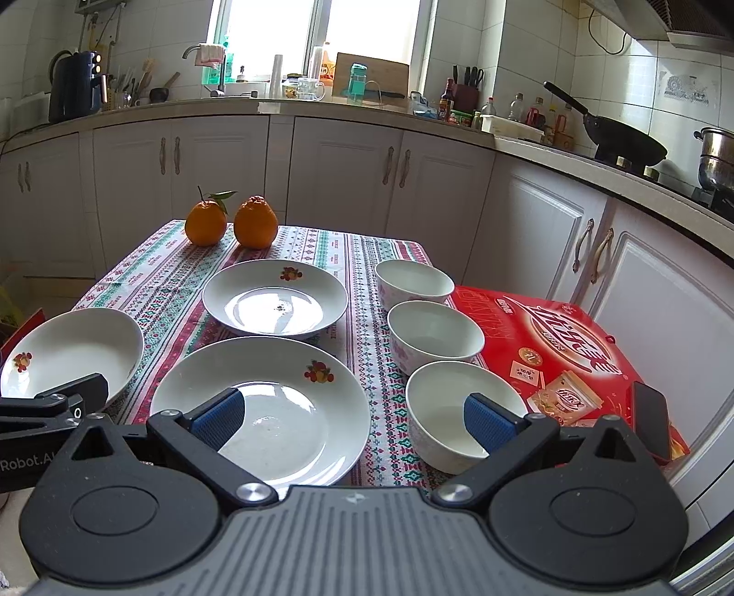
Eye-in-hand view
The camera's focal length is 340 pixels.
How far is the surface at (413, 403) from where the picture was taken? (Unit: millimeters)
Around 283 mm
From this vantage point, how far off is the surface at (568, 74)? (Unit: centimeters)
Around 112 cm
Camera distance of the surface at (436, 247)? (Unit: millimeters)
Around 1338 mm
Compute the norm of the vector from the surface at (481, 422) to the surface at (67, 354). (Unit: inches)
Around 16 in
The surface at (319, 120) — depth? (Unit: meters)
Around 1.03 m
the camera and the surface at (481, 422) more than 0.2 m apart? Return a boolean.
False
